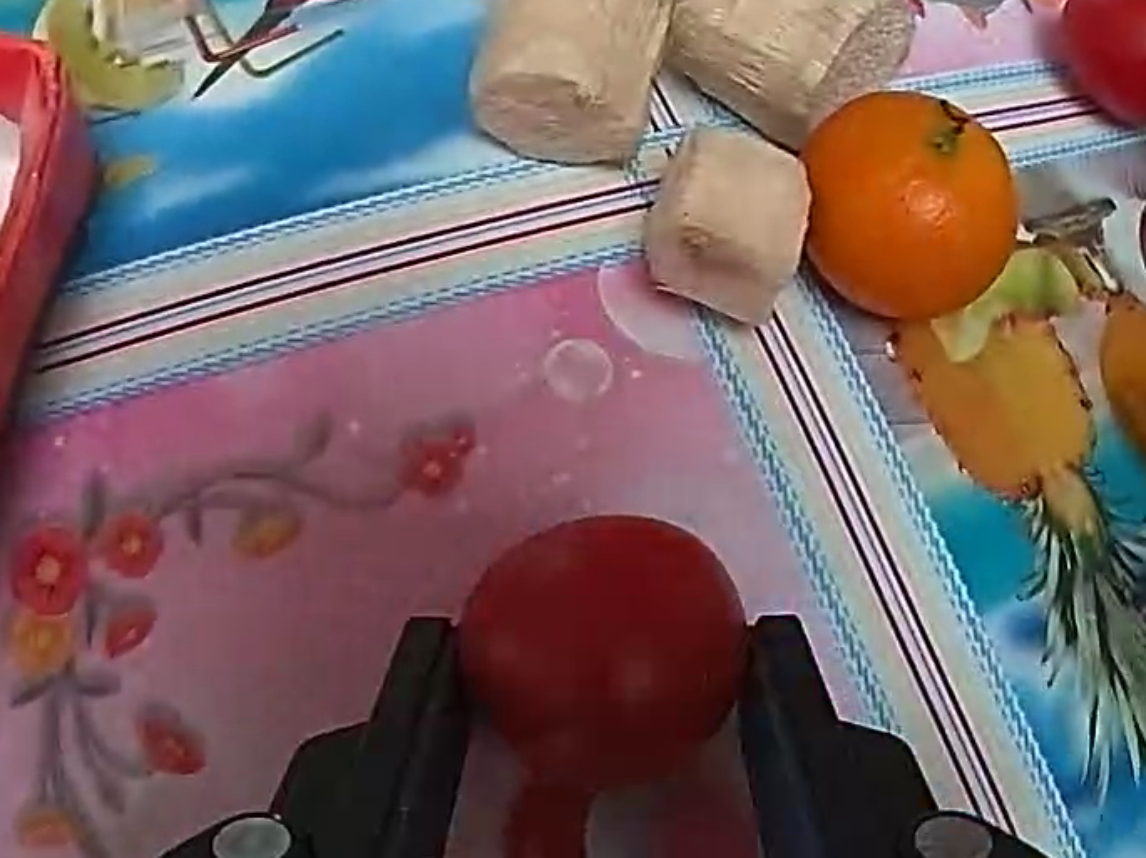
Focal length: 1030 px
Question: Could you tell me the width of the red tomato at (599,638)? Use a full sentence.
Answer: Edge to edge, the red tomato at (599,638) spans 31 millimetres.

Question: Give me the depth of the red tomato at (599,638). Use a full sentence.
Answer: Measured from the camera, the red tomato at (599,638) is 104 millimetres away.

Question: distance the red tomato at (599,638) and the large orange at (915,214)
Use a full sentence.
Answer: Measured point to point, the red tomato at (599,638) and the large orange at (915,214) are 76 millimetres apart.

